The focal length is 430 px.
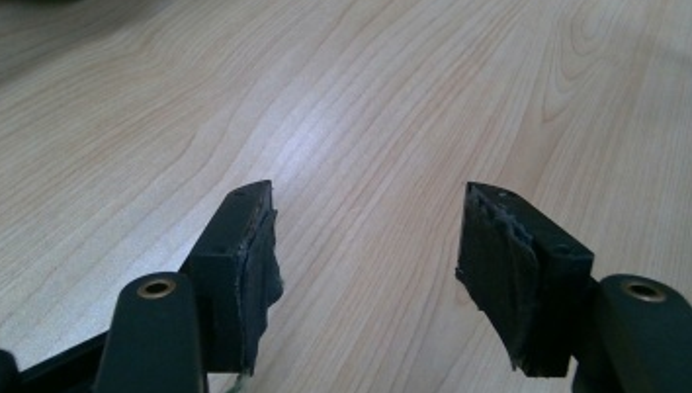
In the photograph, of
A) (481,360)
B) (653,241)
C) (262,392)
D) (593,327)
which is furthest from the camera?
(653,241)

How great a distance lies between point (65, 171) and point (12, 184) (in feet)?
0.056

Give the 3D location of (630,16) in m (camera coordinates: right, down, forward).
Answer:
(0.210, -0.133, 0.325)

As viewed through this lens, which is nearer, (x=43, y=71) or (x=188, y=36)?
(x=43, y=71)

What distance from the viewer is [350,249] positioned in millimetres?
172

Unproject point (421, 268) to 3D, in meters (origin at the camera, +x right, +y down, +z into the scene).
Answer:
(0.031, 0.030, 0.177)

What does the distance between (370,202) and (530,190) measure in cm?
8.7

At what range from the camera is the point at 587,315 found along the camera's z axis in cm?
7.5

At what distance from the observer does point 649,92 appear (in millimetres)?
287

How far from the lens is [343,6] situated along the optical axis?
24.0 cm

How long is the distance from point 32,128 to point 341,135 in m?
0.125

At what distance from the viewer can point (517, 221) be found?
0.085 metres

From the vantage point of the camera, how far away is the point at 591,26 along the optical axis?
0.305m

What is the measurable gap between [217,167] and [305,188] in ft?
0.122

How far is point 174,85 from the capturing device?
184 mm

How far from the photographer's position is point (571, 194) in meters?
0.222

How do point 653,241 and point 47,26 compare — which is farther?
point 653,241

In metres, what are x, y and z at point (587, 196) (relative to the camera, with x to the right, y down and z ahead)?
(0.125, 0.000, 0.225)

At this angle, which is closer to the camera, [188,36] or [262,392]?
[262,392]

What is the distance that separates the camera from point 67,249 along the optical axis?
14.1 cm

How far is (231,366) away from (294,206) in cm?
10.0

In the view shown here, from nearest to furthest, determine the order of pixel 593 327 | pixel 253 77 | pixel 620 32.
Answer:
pixel 593 327, pixel 253 77, pixel 620 32
